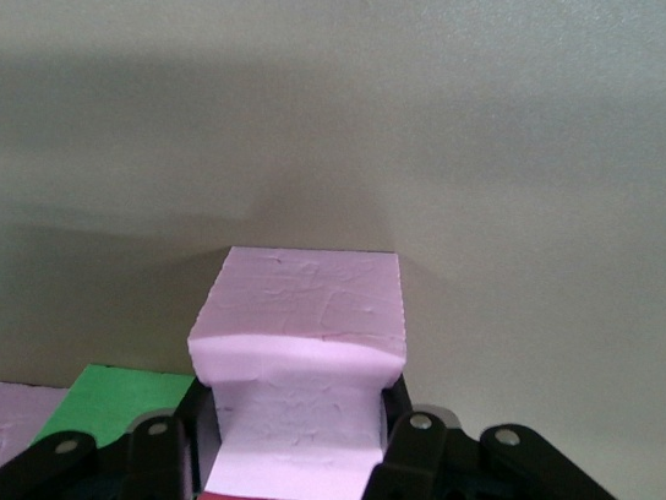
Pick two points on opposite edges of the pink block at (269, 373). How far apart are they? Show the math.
Real size ≈ 5.5 cm
Edges: (196, 371), (395, 378)
Apparent size = √((395 - 196)² + (378 - 371)²) = 199 px
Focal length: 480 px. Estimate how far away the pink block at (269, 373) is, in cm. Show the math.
Depth = focal length × real size / apparent size = 480 × 5.5 / 199 = 13.3 cm
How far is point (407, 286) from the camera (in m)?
0.186
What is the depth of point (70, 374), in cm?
20.4
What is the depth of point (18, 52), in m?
0.159
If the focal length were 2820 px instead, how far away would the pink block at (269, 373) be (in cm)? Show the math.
Depth = focal length × real size / apparent size = 2820 × 5.5 / 199 = 77.9 cm
